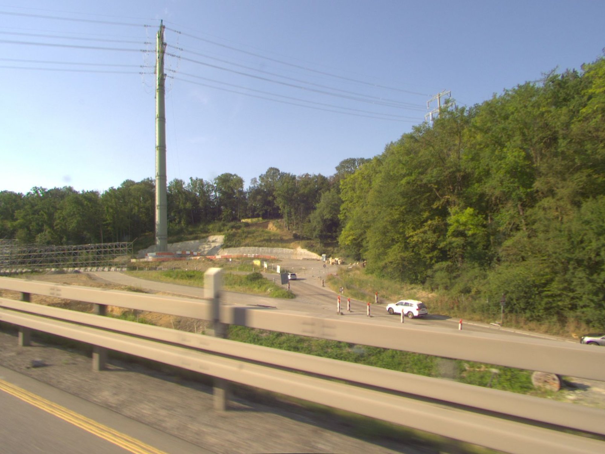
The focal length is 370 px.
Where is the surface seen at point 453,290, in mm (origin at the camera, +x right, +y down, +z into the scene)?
(17061, 6946, 42206)

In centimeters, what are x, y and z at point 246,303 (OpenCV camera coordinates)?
(-735, 966, 4834)

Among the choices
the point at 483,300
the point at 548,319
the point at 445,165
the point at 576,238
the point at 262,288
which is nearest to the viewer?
the point at 576,238

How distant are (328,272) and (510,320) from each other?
144ft

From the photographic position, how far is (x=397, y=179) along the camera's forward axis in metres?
53.4

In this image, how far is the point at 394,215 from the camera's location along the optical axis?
164 feet

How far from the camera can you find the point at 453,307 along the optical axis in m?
41.2

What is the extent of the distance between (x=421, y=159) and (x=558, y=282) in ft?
80.4

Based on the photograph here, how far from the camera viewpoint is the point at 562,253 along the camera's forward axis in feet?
111

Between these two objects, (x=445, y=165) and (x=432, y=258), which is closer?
(x=445, y=165)

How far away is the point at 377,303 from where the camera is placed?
48.2m

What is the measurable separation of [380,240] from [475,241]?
16.9 meters

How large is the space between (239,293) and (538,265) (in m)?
39.8

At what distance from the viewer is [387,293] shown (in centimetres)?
5344

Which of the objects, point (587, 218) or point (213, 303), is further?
point (213, 303)

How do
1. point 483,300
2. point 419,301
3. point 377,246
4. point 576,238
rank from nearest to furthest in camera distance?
point 576,238 < point 483,300 < point 419,301 < point 377,246

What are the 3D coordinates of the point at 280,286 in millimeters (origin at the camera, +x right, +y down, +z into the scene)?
(-3607, 9560, 61580)

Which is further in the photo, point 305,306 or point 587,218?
point 305,306

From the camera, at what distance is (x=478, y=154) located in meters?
43.2

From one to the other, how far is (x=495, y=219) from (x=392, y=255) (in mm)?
13000

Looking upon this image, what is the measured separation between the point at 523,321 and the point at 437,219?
1861 centimetres

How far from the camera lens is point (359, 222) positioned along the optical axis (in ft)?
192

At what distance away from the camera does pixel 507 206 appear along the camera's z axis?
43.2 metres
